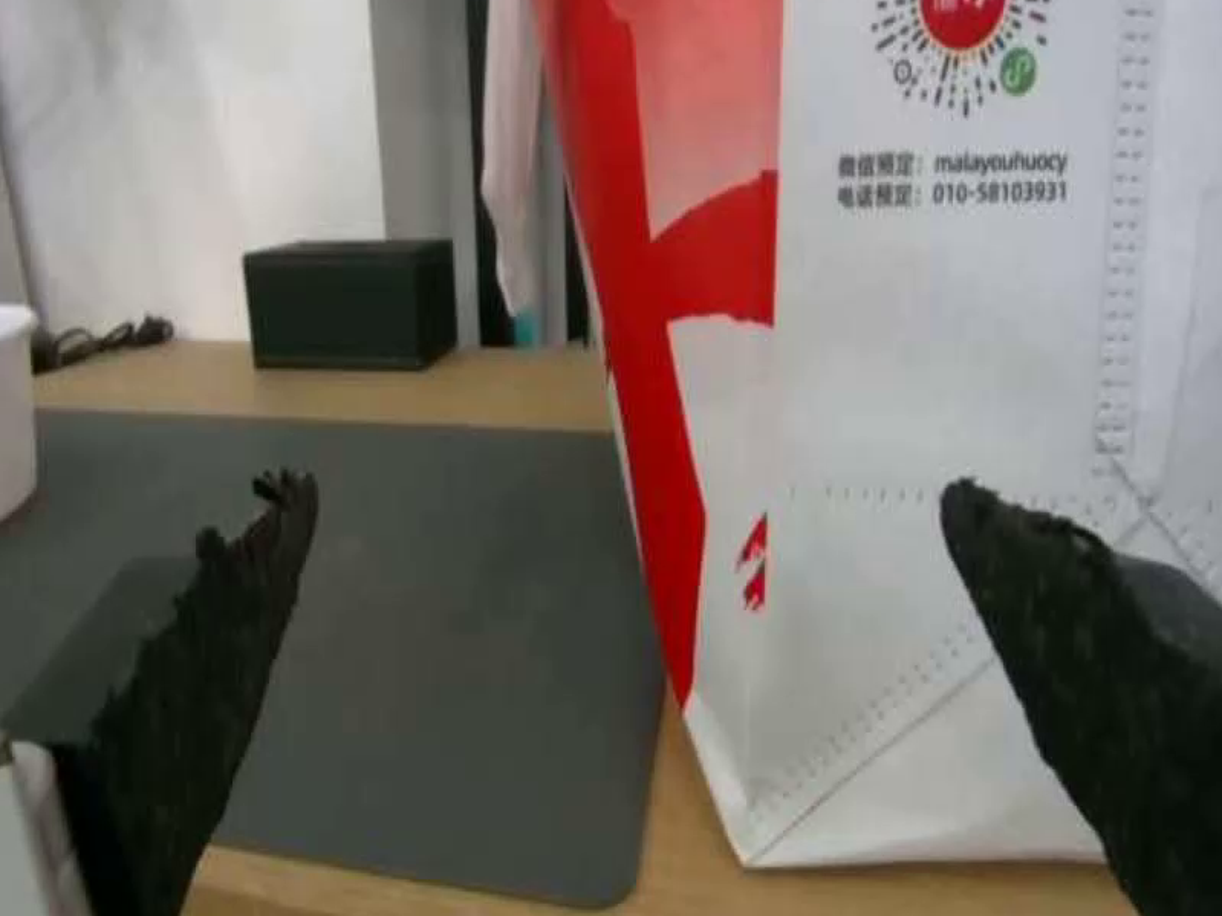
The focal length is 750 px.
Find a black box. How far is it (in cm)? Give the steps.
Location: (372, 303)
Edge pixels: (248, 304), (455, 304)
Size in pixels = 455 - 248 = 207 px
Physical size: about 22.4 cm
Depth = focal length * physical size / size in pixels = 750 * 22.4 / 207 = 81.2 cm
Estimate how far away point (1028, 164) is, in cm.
20.6
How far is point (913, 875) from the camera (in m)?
0.257
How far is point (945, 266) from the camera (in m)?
0.213
